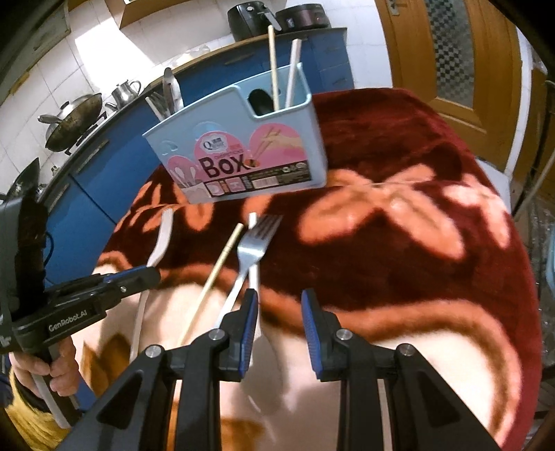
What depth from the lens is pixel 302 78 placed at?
0.154 meters

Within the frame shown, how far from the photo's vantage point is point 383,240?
0.478ft

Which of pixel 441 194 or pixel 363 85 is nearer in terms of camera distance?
pixel 441 194

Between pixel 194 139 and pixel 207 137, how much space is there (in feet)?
0.049

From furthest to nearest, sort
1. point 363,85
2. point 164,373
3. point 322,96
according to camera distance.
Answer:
point 363,85 > point 322,96 > point 164,373

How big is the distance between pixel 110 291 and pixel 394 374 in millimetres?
181

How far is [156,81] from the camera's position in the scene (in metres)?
0.455

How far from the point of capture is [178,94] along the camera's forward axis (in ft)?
0.666

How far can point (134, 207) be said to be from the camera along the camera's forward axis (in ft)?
1.162

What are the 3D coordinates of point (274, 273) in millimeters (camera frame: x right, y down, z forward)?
(-2, 24, 160)

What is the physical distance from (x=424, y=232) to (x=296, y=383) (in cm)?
14.0

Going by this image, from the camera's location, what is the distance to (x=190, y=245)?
21.1 cm

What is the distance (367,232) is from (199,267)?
14.9 centimetres

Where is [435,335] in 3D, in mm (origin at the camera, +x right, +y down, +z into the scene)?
(97, 58, 94)

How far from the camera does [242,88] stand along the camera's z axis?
18.8 centimetres

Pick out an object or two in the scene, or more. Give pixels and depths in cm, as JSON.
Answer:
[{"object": "blue utensil box", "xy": [243, 153], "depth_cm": 18.9}]

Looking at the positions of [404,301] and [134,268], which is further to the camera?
[134,268]

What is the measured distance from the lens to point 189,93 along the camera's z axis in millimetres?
573
